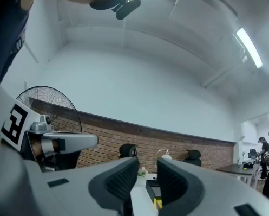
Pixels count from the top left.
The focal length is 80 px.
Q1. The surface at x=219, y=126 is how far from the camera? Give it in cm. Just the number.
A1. 133.2

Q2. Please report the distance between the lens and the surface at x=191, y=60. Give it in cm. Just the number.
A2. 157.7

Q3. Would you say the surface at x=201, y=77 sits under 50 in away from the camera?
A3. No.

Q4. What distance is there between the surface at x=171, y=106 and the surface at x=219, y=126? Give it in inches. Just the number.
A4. 59.2

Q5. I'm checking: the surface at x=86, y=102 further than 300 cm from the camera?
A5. No.

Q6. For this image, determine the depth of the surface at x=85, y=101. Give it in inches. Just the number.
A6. 44.7

